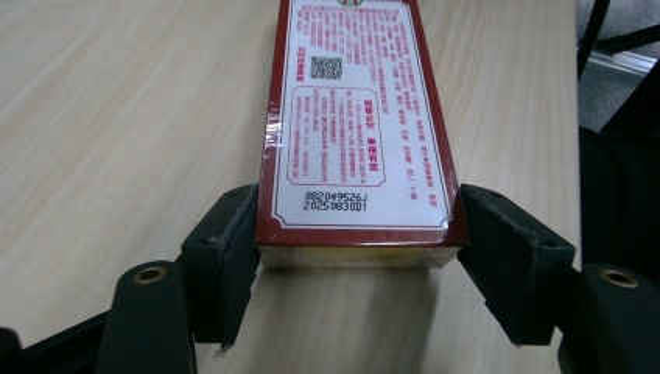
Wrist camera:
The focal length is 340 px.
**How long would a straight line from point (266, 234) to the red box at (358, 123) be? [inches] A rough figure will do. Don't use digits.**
two inches

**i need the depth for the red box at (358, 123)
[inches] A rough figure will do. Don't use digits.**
four inches

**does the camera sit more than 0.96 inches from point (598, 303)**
yes

